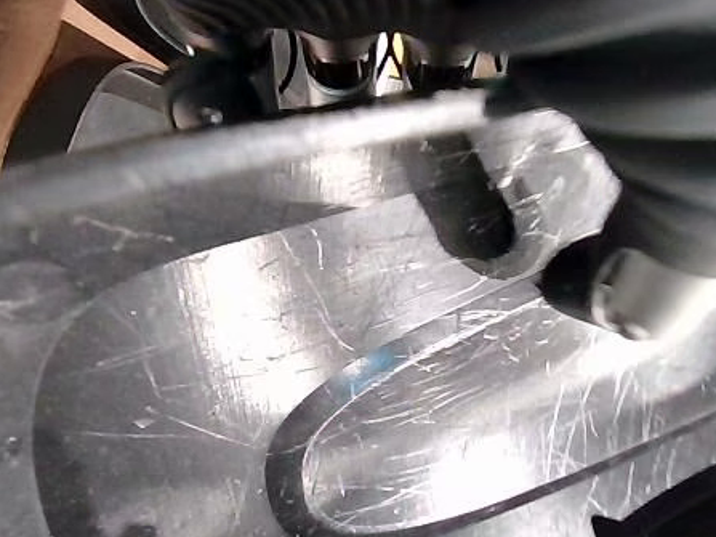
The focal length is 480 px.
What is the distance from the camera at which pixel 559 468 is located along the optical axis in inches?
5.58

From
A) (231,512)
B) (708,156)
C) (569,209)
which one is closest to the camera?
(708,156)

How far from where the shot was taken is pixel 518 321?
0.380ft

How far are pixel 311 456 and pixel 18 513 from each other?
6.8cm

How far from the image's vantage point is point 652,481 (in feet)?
0.493

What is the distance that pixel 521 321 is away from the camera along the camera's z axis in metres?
0.116

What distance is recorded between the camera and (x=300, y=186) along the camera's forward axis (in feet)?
0.253

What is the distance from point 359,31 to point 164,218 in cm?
3.8

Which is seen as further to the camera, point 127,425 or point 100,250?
point 127,425

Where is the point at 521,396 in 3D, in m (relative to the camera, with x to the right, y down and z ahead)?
(0.045, 0.035, 0.131)

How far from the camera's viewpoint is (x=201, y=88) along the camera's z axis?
7.2cm

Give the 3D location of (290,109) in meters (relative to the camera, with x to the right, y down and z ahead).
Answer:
(-0.010, -0.023, 0.073)

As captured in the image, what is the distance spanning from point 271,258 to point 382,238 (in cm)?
2.1

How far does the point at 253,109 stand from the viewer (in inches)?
2.89

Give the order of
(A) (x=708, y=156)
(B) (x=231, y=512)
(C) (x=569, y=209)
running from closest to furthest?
(A) (x=708, y=156), (C) (x=569, y=209), (B) (x=231, y=512)

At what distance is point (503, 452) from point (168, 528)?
0.293ft

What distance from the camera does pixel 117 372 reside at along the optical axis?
84mm

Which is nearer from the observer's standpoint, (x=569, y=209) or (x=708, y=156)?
(x=708, y=156)

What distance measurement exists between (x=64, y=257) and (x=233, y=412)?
0.147 feet

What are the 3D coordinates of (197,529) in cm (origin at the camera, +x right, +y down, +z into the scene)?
(-4.0, 6.6, 12.4)

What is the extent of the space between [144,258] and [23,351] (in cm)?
2.3

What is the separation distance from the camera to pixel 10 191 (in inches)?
2.48

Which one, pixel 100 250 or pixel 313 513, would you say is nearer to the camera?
pixel 100 250
